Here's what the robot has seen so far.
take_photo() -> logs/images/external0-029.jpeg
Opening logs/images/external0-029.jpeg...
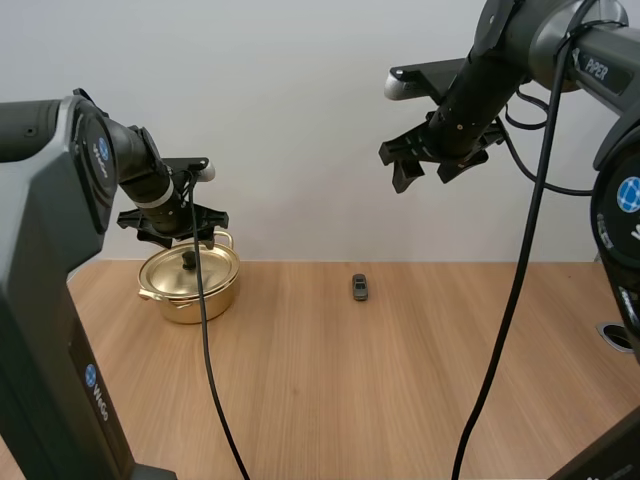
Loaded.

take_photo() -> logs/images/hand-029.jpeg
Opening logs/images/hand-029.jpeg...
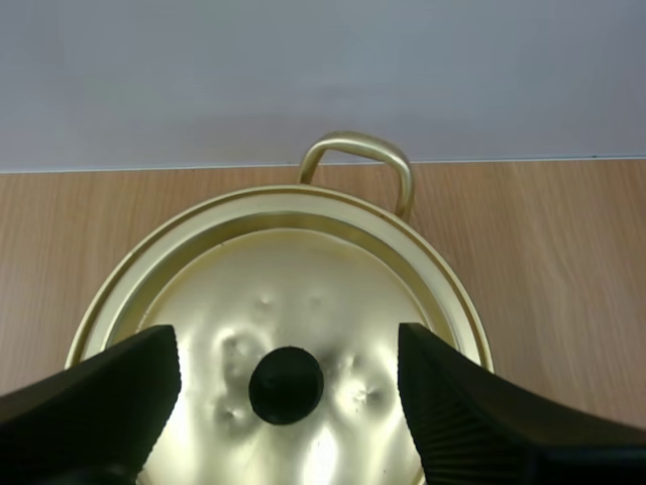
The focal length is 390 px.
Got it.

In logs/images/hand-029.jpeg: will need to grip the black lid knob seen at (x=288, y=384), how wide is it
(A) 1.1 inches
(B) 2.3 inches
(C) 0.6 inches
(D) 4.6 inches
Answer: (A) 1.1 inches
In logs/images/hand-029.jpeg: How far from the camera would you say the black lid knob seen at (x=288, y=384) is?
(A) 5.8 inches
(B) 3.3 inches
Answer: (A) 5.8 inches
